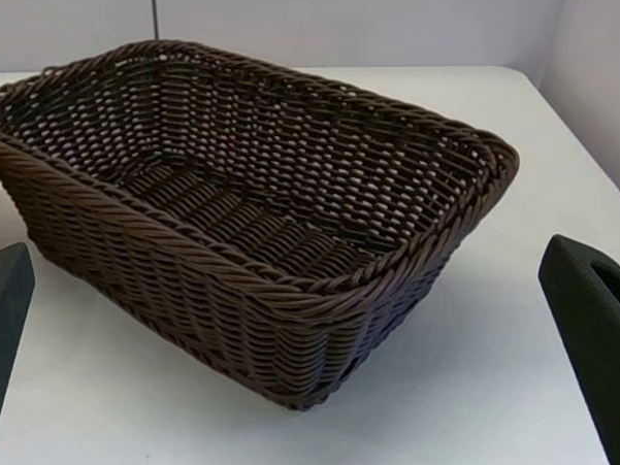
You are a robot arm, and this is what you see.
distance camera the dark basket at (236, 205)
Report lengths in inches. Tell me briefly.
The dark basket at (236, 205) sits about 19.2 inches away.
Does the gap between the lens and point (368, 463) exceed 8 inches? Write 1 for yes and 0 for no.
1
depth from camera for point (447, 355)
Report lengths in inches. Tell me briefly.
Depth: 14.8 inches.
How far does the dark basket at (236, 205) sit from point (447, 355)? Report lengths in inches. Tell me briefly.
Roughly 7.5 inches in a straight line.
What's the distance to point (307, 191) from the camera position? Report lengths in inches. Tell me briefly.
Looks like 18.5 inches.
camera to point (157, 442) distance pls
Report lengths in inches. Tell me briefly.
12.3 inches, roughly.
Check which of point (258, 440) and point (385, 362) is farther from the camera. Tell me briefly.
My answer is point (385, 362).
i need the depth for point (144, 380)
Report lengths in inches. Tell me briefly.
Looks like 13.6 inches.
